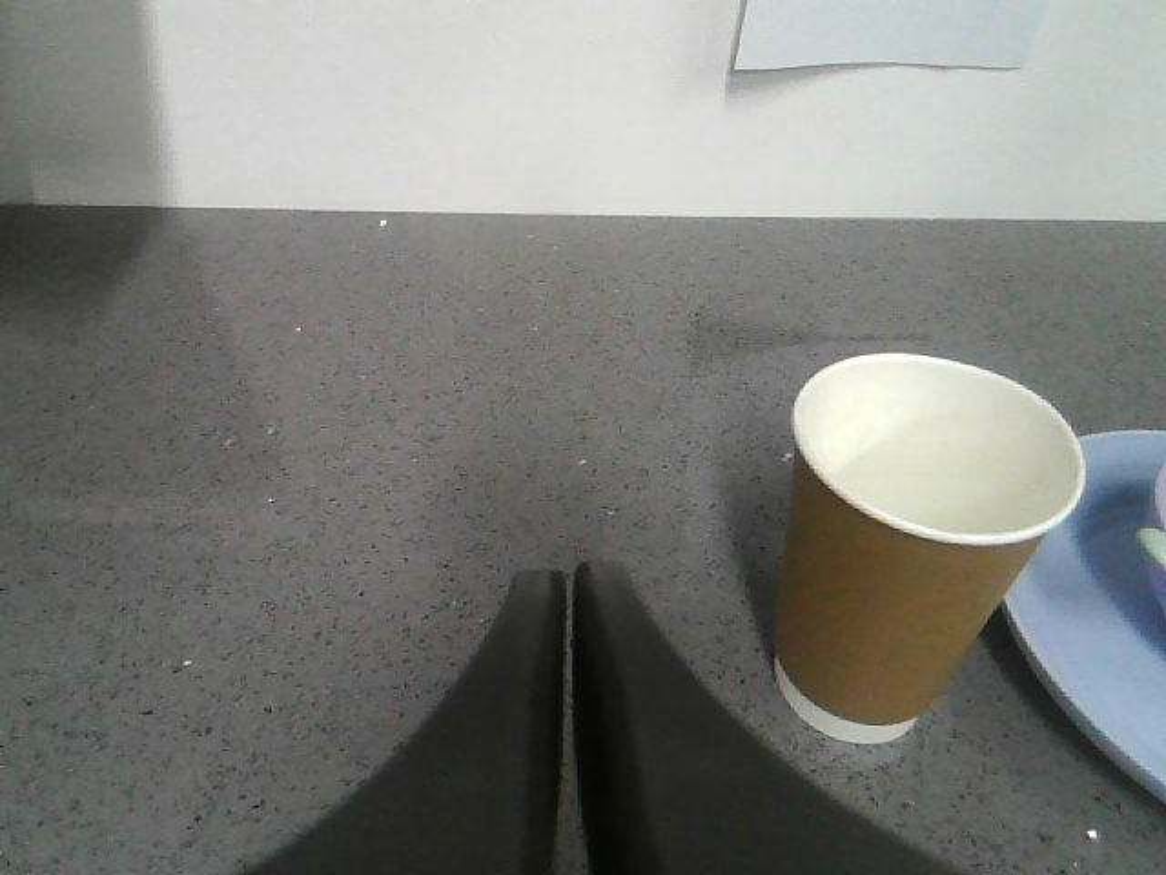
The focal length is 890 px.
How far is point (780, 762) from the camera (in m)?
0.07
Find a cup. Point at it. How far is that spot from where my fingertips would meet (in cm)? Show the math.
Where the fingertips would meet: at (564, 625), depth ~ 12.0 cm
Cup: at (937, 469), depth ~ 32.7 cm
Ahead = object depth - fingertip depth = 32.7 - 12.0 = 20.7 cm
Right of the fingertips ~ 13.6 cm
Down from the fingertips ~ -0.6 cm
Total distance = sqrt(ahead**2 + right**2 + down**2) = sqrt(20.7**2 + 13.6**2 + (-0.6)**2) = 24.8 cm
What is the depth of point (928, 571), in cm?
26.6
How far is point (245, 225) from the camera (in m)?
0.65
